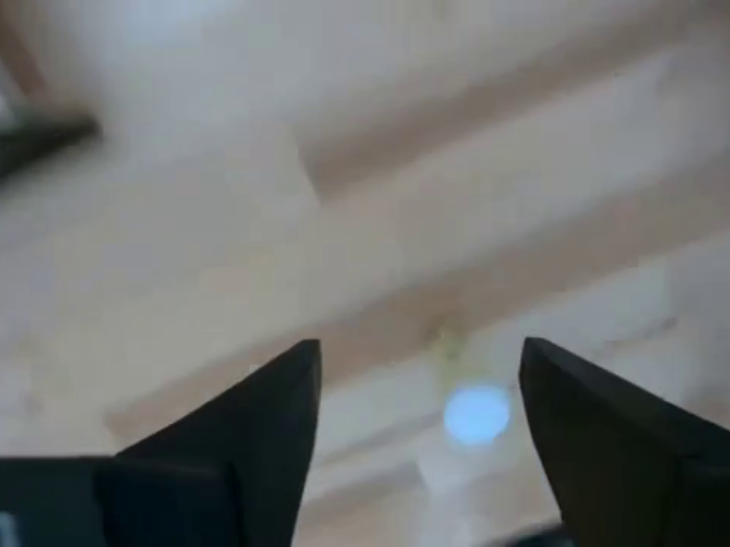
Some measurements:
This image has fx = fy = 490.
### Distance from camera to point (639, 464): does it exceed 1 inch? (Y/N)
Y

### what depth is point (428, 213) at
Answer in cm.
22 centimeters

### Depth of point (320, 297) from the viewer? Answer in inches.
9 inches

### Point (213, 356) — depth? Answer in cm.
24 centimeters

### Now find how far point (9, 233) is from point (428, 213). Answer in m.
0.19 meters

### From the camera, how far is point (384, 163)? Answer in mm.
217 millimeters

